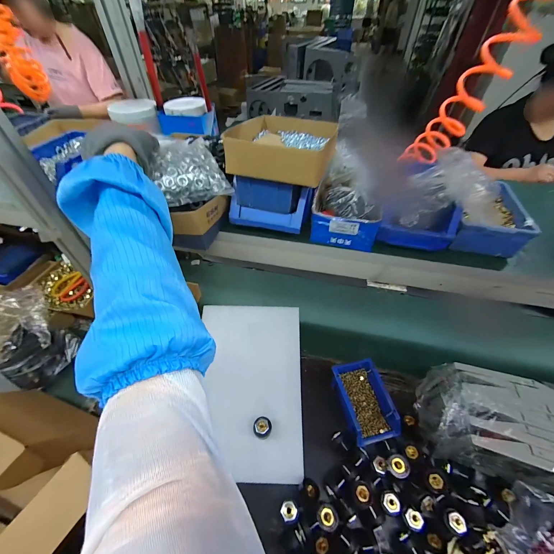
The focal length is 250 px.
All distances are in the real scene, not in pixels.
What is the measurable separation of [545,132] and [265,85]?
5.590 feet

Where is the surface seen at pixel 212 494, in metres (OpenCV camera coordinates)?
(-0.043, 0.146, 0.169)

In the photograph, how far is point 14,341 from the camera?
595mm

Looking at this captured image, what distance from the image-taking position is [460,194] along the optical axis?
0.33 meters

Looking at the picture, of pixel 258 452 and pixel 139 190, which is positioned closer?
pixel 139 190

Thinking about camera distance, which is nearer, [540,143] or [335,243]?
[335,243]

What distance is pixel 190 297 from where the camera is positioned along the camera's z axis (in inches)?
10.14

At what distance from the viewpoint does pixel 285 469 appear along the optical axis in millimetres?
522

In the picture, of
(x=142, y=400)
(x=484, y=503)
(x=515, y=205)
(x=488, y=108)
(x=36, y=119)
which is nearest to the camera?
(x=142, y=400)

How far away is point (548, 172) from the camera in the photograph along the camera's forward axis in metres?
0.90

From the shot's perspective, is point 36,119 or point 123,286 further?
point 36,119

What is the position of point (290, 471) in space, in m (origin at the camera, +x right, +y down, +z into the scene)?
(0.028, 0.399, 0.518)

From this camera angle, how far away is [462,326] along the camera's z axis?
1158 millimetres

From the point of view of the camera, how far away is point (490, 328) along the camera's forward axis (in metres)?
1.08

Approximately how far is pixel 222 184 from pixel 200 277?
65.1 cm

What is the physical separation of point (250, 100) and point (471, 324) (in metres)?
2.12

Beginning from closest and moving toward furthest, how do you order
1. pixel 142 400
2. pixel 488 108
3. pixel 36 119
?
pixel 142 400, pixel 36 119, pixel 488 108

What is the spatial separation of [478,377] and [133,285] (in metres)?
0.62

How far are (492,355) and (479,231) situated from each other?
3.860ft

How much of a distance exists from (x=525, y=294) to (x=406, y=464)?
0.37 metres

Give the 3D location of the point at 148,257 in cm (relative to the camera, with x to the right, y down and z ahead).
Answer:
(-11.7, -1.8, 23.0)

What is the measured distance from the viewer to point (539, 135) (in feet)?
3.36

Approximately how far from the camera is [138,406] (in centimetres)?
17.7
